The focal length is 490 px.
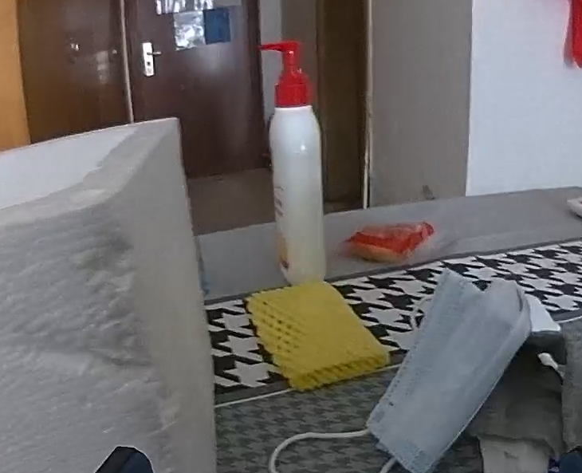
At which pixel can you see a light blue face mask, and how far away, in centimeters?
[455,373], 21.1 centimeters

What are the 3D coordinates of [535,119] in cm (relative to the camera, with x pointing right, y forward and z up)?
(77.4, 142.6, 40.5)

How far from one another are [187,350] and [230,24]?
3810 mm

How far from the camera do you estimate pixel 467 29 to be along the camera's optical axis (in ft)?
4.301

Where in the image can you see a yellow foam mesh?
(314, 333)

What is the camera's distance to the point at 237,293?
1.356 feet

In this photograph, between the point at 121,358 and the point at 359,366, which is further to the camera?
the point at 359,366

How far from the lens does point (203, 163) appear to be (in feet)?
12.818

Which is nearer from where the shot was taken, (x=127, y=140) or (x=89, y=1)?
(x=127, y=140)

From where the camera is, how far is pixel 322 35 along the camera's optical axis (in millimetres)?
2669

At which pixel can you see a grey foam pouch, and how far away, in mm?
(540, 406), 222 mm

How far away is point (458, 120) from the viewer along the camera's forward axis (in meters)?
1.460

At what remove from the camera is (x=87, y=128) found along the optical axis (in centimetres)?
204.0

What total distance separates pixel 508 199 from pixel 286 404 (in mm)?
459

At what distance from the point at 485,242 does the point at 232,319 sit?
271mm

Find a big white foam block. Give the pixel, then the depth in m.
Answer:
(9, 340), 0.120 m

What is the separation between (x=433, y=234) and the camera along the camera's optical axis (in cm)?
49.5

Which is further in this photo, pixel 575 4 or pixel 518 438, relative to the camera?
pixel 575 4

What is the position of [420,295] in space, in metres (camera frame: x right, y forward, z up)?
(0.105, 0.385, -0.047)

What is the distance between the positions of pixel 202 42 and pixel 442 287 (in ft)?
12.381

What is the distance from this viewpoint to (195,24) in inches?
138.62
